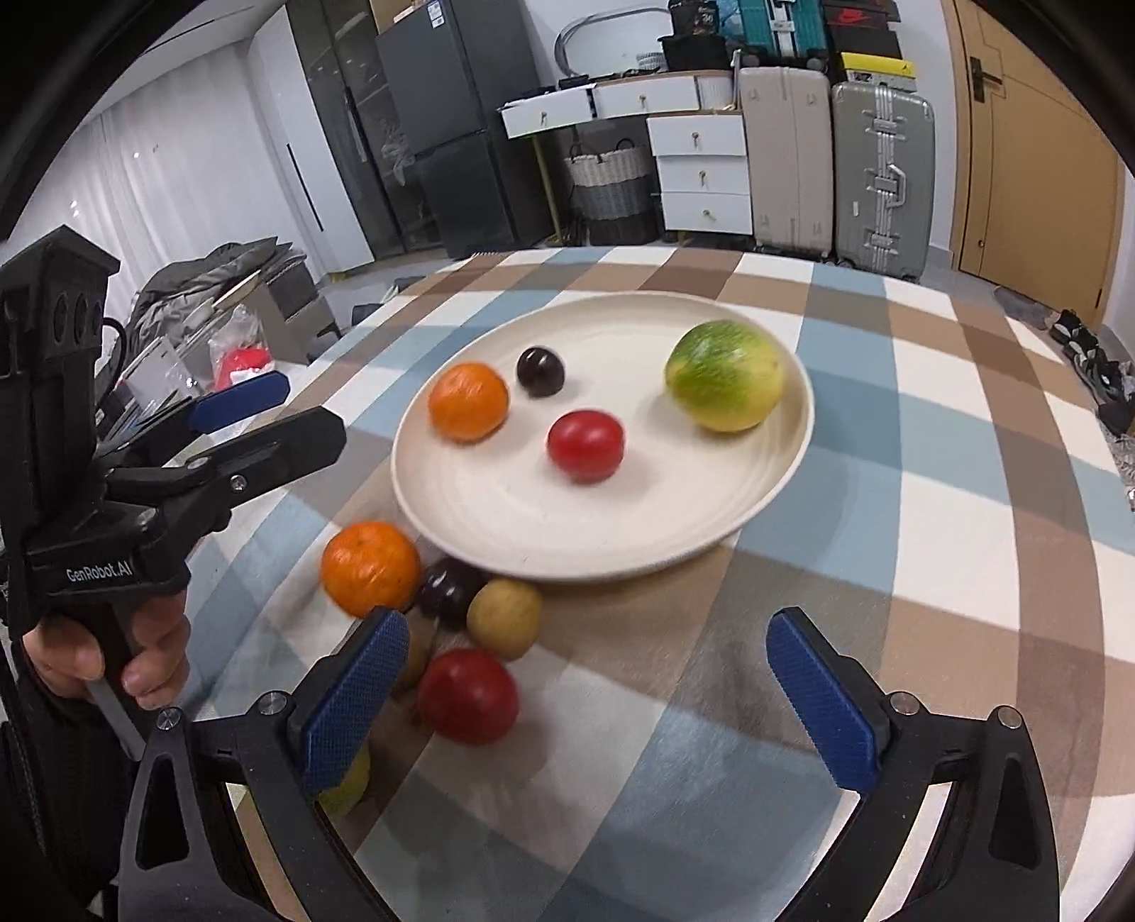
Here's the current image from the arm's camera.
To start with the rightmost of the two items in the image, which should the arm pick up, the green fruit seen at (x=723, y=369) or the dark cherry seen at (x=538, y=366)? Return JSON.
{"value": "the green fruit"}
A crop window is centered on the green fruit seen at (x=723, y=369). To re-center it on the red tomato seen at (x=467, y=696), which way should it slide, right or left? Return JSON.
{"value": "left"}
If the dark cherry seen at (x=538, y=366) and the red tomato seen at (x=467, y=696) were slid sideways until both sat on one line of sight from the camera, which would block the view of the other, the dark cherry seen at (x=538, y=366) or the red tomato seen at (x=467, y=696)? Return JSON.
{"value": "the red tomato"}
Sorting objects by depth in ascending order, with depth measured from the camera, which comes last, the dark cherry seen at (x=538, y=366) or the red tomato seen at (x=467, y=696)? Return JSON.
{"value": "the dark cherry"}
Sweeping your gaze down the frame from its upper edge, which would you notice first, the green fruit seen at (x=723, y=369) or the red tomato seen at (x=467, y=696)? Return JSON.
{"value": "the green fruit"}
